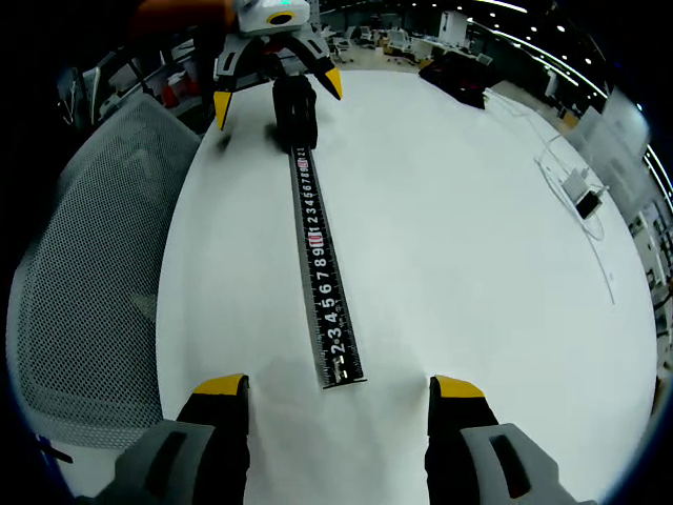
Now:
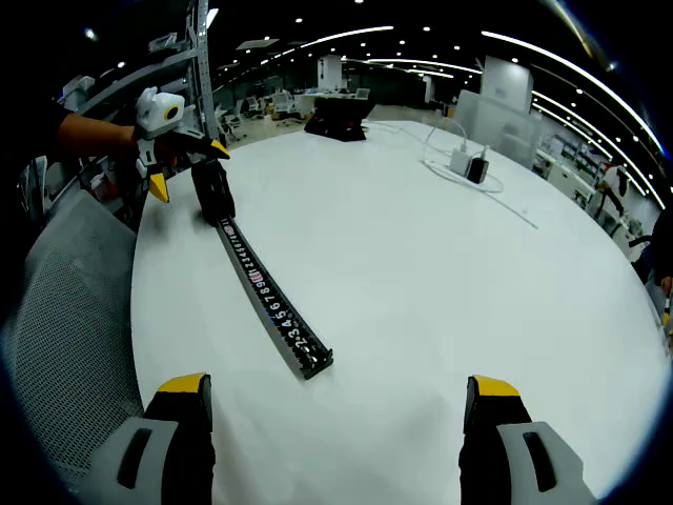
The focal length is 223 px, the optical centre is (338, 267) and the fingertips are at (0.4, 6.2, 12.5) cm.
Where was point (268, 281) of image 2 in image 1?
[328, 251]
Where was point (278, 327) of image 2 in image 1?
[319, 320]
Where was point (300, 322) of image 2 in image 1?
[346, 323]
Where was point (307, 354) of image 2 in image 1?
[338, 366]
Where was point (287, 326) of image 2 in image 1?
[330, 321]
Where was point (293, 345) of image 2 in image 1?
[328, 349]
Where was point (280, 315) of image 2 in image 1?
[327, 303]
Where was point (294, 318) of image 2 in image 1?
[342, 315]
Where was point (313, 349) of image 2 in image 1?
[347, 363]
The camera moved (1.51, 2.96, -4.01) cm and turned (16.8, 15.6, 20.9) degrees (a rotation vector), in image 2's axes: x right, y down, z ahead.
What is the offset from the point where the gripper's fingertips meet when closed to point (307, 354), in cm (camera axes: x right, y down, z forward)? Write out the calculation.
Same point in image 1: (338, 366)
Lens distortion: small
Without the rotation = (338, 366) rotated by (-16.8, -15.6, -20.9) degrees = (328, 464)
Shift in y = 464 - 354 = 110 px
Pixels from centre = 464 - 267 = 197 px
Depth = (focal length * move down - pixels from centre * move ahead) / shift = (223 * 2.96 - 197 * (-4.01)) / 110 = (660.08 - (-789.97)) / 110 = 1450.05 / 110 = 13.2 cm
Right of the camera ≈ -1.9 cm
Down from the camera ≈ 5.4 cm
From the fingertips = (right, down, depth) - fingertips = (-1.9, 5.4, 13.2) - (0.4, 6.2, 12.5) = (-2.3, -0.8, 0.7) cm
If I closed now, would that point be between the fingertips? maybe
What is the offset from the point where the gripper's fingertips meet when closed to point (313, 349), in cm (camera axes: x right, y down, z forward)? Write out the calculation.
Same point in image 1: (347, 363)
Lens distortion: small
Without the rotation = (347, 363) rotated by (-16.8, -15.6, -20.9) degrees = (337, 454)
Shift in y = 454 - 349 = 105 px
Pixels from centre = 454 - 267 = 187 px
Depth = (focal length * move down - pixels from centre * move ahead) / shift = (223 * 2.96 - 187 * (-4.01)) / 105 = (660.08 - (-749.87)) / 105 = 1409.95 / 105 = 13.4 cm
Right of the camera ≈ -1.6 cm
Down from the camera ≈ 5.2 cm
From the fingertips = (right, down, depth) - fingertips = (-1.6, 5.2, 13.4) - (0.4, 6.2, 12.5) = (-2.0, -1.0, 0.9) cm
If I closed now, would that point be between the fingertips? maybe
